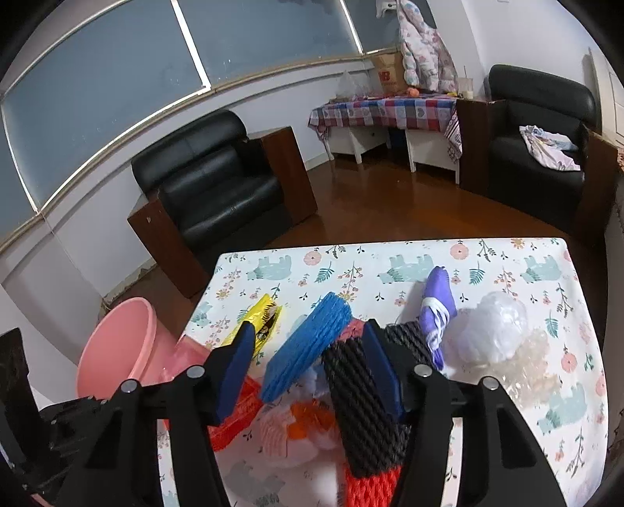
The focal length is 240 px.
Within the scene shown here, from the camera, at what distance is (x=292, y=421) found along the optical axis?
12.8 cm

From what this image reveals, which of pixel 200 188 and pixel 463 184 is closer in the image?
pixel 463 184

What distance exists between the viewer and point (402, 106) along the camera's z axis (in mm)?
1131

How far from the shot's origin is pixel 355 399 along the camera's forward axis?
0.12 m

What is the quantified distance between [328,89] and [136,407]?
2354mm

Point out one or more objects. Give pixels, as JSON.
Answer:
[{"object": "blue foam net", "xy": [308, 346]}]

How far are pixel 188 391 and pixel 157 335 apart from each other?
0.28m

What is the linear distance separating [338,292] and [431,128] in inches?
52.51

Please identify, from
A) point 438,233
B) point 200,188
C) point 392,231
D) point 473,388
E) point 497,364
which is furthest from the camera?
point 200,188

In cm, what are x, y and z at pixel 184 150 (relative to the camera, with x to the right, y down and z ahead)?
(-79.5, -72.2, 123.6)

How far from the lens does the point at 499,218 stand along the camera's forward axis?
2.963ft

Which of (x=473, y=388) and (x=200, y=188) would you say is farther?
(x=200, y=188)

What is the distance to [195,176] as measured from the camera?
1.27 m

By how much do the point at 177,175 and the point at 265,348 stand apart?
56.00 inches

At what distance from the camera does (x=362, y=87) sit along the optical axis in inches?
58.02

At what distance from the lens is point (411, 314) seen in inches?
8.58

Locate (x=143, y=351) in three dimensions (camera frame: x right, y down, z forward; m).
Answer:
(-0.206, 0.106, 0.229)

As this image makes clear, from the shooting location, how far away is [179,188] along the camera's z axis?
1233 millimetres
